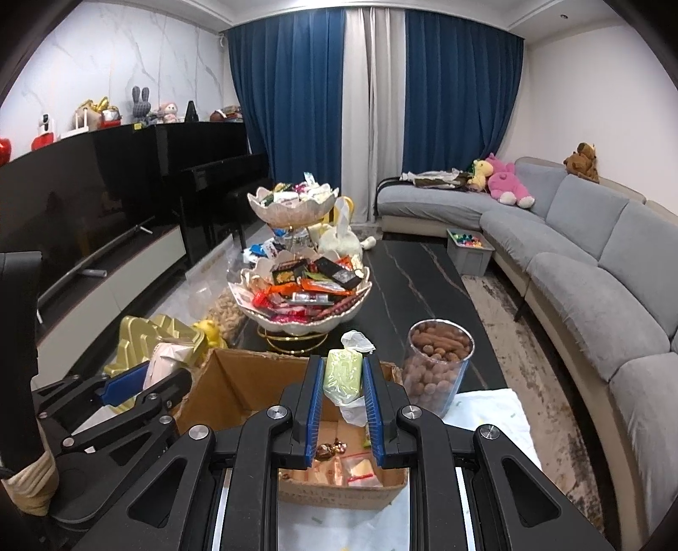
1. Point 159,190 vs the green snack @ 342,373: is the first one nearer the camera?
No
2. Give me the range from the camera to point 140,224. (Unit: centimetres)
130.4 cm
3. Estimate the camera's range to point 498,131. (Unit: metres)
1.904 m
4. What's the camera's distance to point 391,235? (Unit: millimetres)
1897 mm
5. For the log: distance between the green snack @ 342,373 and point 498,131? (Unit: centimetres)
287.9 cm
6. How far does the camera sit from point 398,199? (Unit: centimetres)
170.5 cm
